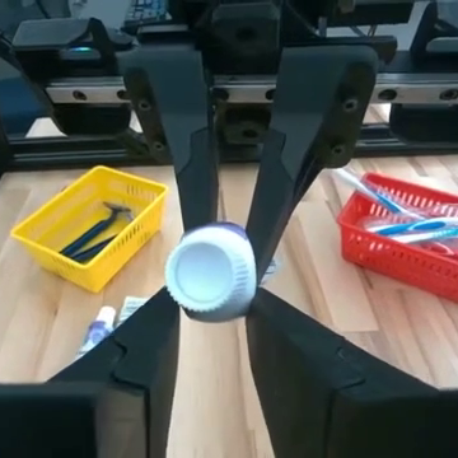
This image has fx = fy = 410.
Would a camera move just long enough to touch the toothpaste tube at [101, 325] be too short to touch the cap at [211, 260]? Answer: No
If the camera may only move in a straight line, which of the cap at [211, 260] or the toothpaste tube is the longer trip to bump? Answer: The toothpaste tube
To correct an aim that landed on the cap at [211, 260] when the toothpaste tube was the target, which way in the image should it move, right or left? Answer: Left
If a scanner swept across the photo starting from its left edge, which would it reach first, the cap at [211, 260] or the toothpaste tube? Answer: The toothpaste tube
